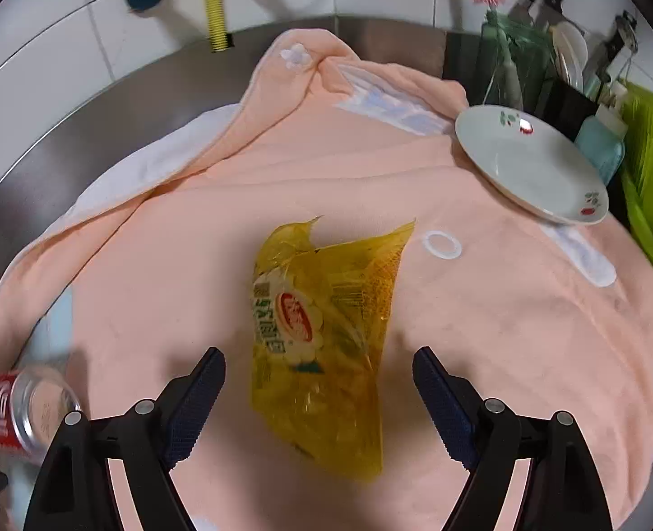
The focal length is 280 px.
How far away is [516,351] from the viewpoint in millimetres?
129

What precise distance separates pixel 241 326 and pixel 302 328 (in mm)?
65

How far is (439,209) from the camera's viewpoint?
0.190m

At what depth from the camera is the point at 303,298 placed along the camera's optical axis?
0.319ft

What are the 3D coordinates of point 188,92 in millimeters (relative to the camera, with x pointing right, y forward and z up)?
(-143, 226, 186)

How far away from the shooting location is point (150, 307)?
158 millimetres

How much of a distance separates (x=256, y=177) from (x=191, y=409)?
0.191m

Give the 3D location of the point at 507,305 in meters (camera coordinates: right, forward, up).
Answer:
(0.114, 0.146, -0.024)

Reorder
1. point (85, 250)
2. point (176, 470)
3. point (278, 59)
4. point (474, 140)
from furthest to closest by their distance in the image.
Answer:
point (278, 59), point (474, 140), point (85, 250), point (176, 470)

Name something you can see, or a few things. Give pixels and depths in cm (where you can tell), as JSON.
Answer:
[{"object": "white plate", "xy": [530, 163], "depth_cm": 22.1}, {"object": "green dish rack", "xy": [651, 159]}, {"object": "utensil holder", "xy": [521, 72]}, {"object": "crumpled yellow wrapper", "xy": [324, 331], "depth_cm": 9.8}]

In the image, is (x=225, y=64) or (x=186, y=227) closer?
(x=186, y=227)

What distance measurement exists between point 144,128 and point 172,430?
282 millimetres

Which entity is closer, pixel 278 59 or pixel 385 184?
pixel 385 184

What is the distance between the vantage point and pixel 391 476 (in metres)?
0.101

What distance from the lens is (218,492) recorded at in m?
0.097

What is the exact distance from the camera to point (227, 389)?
13.0 centimetres

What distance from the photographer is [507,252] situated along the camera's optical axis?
16.8 centimetres

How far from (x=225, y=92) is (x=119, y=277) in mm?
226
